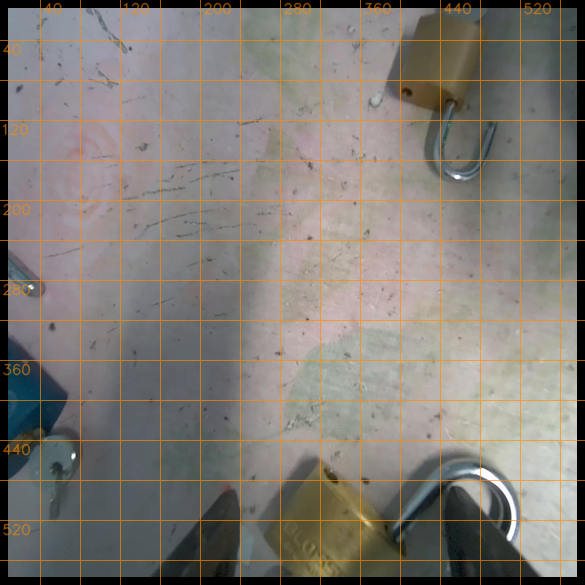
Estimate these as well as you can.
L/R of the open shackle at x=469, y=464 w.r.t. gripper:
right
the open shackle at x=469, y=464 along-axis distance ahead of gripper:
0.6 cm
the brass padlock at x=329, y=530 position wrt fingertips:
left 0.2 cm, down 0.7 cm, back 0.3 cm
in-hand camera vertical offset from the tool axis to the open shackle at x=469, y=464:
up 0.8 cm
